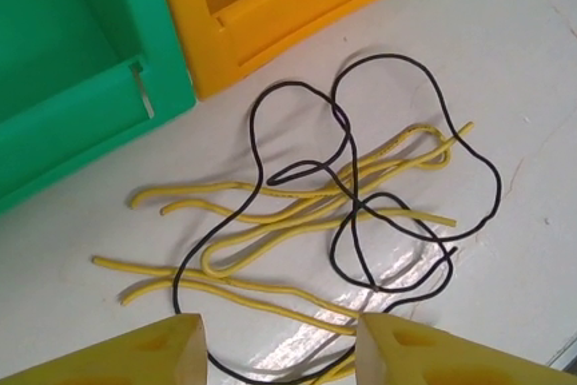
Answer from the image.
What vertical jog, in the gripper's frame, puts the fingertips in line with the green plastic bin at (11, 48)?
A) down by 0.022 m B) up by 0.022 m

B

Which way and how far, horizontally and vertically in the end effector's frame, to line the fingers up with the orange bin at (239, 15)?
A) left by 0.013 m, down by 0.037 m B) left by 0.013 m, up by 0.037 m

B

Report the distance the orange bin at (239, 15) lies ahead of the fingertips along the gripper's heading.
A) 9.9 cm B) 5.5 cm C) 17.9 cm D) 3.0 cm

A

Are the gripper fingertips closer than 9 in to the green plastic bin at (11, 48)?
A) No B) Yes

B

